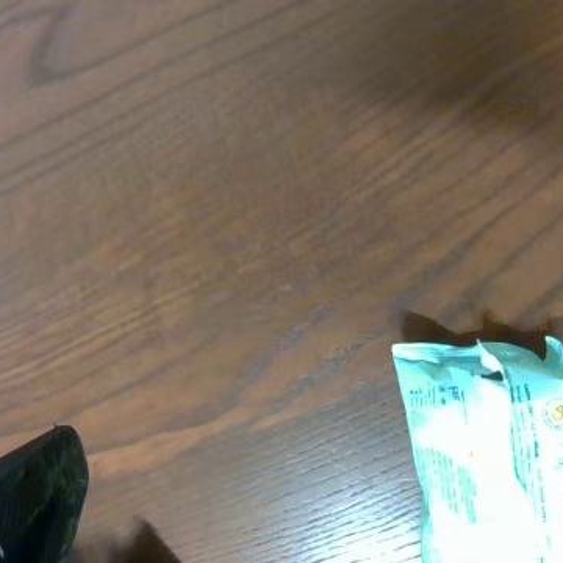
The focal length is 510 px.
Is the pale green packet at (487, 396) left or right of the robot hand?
right

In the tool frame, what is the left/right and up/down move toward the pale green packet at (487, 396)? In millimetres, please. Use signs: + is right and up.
[68, -67]

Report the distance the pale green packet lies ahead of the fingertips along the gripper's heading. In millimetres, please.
108

